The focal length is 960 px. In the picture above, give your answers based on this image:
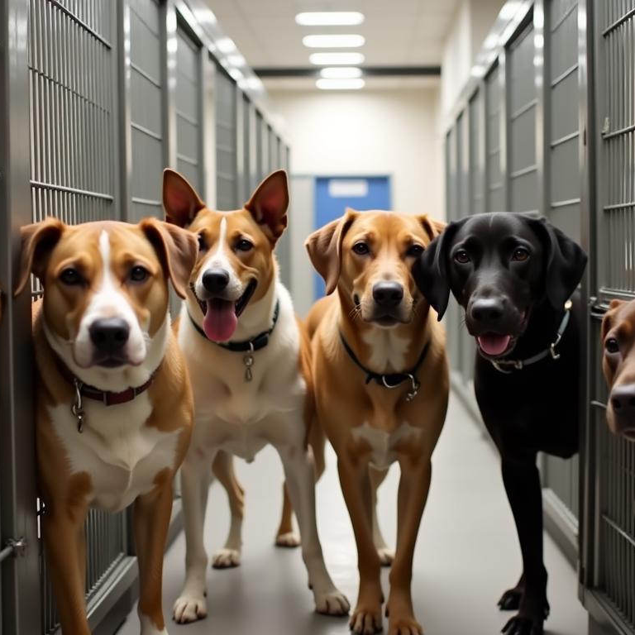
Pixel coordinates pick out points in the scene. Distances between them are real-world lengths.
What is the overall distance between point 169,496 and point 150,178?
1.79 m

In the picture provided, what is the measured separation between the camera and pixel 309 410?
317 centimetres

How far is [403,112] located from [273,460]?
1071cm

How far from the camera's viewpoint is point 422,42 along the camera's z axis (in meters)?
12.4

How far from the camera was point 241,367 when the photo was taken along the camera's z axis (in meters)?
3.04

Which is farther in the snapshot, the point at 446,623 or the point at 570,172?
the point at 570,172

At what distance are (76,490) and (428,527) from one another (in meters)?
2.19

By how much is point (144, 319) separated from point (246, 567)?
1645mm

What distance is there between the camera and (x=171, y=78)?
4.17 metres

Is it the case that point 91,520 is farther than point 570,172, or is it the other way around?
point 570,172

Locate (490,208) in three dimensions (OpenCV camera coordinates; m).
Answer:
(1.17, -0.73, 6.49)

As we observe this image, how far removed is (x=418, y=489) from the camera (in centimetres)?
291

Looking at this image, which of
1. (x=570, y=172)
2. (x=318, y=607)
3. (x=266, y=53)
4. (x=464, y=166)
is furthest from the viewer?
(x=266, y=53)

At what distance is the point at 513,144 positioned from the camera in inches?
213

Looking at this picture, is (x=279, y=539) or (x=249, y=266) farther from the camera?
(x=279, y=539)

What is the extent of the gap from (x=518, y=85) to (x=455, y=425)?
2559 mm

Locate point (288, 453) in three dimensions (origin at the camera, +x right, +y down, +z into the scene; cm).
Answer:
(-9, 45, 314)

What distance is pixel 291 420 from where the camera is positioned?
3082mm

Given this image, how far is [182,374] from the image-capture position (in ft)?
8.36

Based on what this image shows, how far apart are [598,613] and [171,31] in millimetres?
2893

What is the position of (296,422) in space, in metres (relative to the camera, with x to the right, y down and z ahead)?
(-0.07, 0.34, 3.09)

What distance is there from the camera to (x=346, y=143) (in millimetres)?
15480

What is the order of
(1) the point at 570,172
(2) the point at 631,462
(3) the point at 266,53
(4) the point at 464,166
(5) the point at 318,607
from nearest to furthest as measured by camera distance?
1. (2) the point at 631,462
2. (5) the point at 318,607
3. (1) the point at 570,172
4. (4) the point at 464,166
5. (3) the point at 266,53
